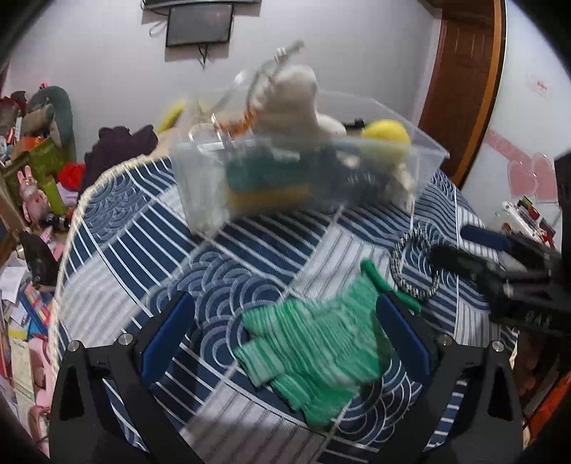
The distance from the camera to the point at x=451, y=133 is 55.8 inches.
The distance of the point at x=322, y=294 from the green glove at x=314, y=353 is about 2.0 inches.
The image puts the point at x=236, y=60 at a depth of 42.4 inches.
